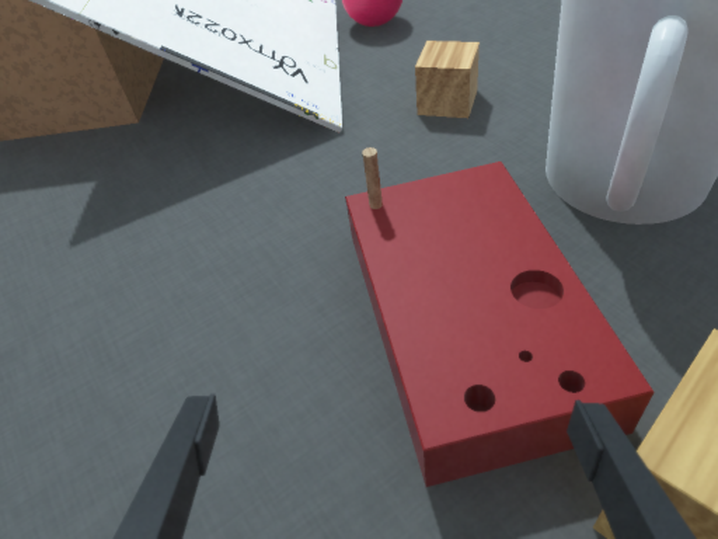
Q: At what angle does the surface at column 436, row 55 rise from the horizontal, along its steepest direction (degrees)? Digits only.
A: 0
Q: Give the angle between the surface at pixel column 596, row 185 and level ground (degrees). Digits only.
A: 87
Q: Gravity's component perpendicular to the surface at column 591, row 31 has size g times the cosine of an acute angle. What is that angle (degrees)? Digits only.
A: 87
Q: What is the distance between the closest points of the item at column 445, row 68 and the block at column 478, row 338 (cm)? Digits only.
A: 7.3
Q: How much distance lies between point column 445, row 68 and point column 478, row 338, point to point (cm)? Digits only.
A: 16.7
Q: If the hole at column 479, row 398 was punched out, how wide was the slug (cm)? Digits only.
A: 0.9
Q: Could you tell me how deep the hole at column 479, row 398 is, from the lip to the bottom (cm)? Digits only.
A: 1.2
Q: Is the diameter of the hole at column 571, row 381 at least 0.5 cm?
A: Yes.
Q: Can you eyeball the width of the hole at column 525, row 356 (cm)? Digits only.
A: 0.4
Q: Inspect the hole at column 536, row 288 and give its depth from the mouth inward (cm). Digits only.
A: 0.6
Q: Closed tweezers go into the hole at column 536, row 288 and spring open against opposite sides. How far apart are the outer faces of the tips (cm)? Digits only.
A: 1.7
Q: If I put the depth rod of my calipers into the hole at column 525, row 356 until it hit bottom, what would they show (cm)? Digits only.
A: 0.5
